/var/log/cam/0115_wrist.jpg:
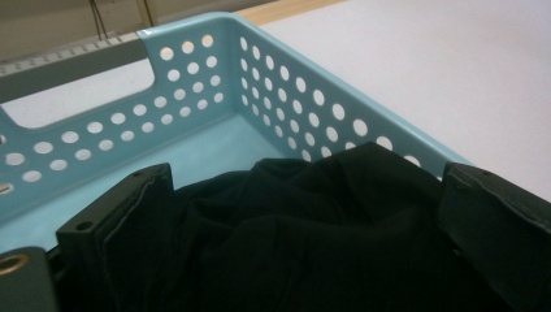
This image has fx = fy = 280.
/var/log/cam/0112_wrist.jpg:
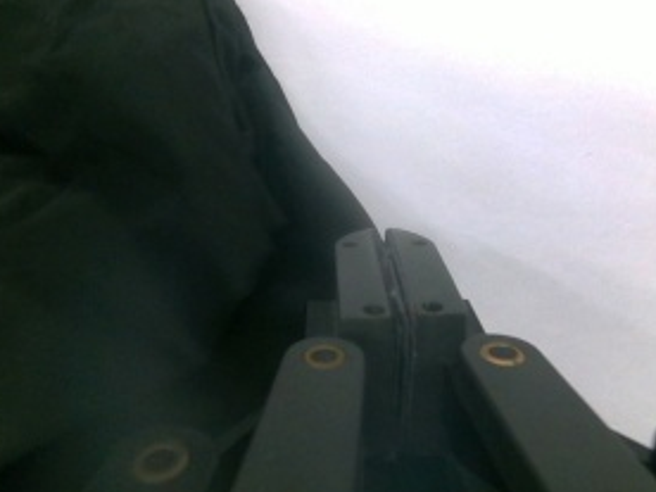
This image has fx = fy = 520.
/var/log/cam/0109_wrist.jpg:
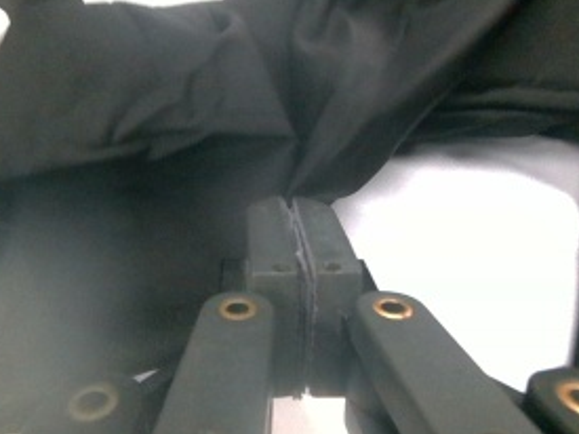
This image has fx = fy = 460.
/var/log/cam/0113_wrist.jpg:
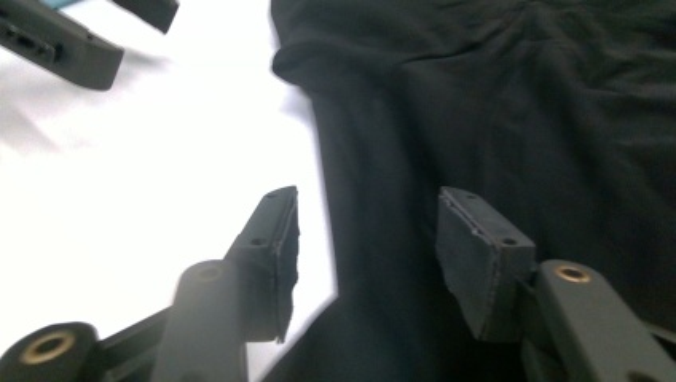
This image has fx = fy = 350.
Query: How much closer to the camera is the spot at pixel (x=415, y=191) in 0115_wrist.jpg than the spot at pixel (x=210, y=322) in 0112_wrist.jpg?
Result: 0.035 metres
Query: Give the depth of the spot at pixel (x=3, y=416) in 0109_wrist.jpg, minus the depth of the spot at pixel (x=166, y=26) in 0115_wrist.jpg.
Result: -0.079 metres
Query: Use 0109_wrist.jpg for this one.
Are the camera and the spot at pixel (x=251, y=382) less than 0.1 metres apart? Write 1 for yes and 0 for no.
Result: 1
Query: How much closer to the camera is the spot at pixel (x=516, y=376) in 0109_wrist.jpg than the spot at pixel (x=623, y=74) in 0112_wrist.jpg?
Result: 0.033 metres
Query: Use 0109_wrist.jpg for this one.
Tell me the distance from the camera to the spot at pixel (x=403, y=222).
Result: About 0.144 metres
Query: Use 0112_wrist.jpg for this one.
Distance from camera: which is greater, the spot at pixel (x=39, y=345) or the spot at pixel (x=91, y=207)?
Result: The spot at pixel (x=91, y=207)
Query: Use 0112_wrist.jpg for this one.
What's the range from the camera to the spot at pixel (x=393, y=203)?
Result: About 0.136 metres
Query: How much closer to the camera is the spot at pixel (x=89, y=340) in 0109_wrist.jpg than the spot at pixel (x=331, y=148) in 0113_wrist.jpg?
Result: 0.056 metres
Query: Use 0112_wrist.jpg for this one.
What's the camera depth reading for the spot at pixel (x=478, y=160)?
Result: About 0.140 metres
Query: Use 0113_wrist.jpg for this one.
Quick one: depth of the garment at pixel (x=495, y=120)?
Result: About 0.168 metres
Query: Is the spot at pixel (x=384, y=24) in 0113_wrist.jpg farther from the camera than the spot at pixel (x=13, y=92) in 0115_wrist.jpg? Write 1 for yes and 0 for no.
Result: 1
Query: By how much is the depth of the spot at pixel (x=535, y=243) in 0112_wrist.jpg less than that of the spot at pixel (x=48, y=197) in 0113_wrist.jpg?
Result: 0.037 metres
